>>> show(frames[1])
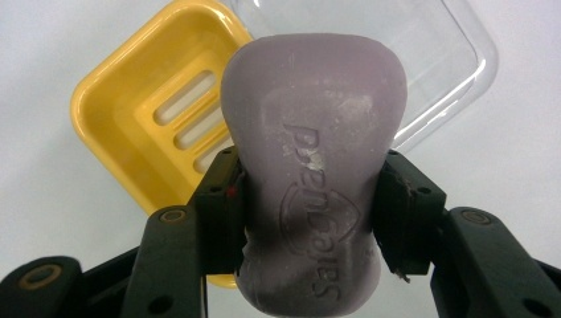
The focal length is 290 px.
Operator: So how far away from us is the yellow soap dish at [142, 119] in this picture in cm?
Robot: About 15.6 centimeters from the camera.
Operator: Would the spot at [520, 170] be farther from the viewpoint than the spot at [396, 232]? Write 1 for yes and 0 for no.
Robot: 1
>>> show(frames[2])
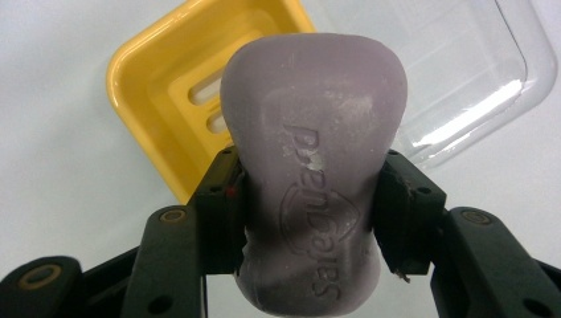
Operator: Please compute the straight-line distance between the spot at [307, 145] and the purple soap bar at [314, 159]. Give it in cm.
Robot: It's about 0.4 centimeters.
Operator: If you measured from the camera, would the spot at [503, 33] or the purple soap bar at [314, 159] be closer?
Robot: That would be the purple soap bar at [314, 159].
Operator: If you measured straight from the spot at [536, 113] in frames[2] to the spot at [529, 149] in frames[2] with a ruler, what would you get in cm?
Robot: About 2.1 centimeters.
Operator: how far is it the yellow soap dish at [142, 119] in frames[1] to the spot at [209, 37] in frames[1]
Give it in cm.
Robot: About 5.8 centimeters.
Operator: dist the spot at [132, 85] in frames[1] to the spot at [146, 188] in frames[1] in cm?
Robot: I'd say 5.3 centimeters.
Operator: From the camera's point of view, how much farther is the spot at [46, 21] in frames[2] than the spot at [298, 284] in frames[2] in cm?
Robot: Just about 6.9 centimeters.
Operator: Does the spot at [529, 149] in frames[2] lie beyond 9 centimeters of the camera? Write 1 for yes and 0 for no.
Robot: 1
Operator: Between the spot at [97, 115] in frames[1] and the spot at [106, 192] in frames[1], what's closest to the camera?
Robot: Closer: the spot at [97, 115] in frames[1]
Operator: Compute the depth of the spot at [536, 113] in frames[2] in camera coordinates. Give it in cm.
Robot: Its depth is about 16.2 centimeters.
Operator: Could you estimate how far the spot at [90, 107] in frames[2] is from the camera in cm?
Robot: 15.6 centimeters or so.
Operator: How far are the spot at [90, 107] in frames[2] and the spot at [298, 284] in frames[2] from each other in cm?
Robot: I get 14.8 centimeters.
